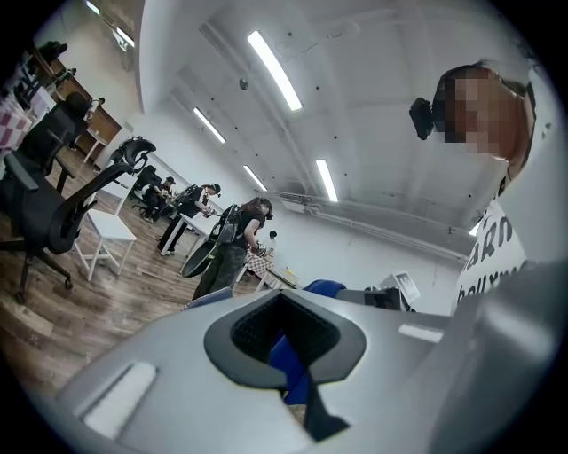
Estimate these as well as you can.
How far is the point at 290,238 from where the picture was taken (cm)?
~463.9cm

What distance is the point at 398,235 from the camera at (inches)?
~100.0in

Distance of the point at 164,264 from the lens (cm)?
~158.4cm

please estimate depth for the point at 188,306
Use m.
~0.215m

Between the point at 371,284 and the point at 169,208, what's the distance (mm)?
~4724mm

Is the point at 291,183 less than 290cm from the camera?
no

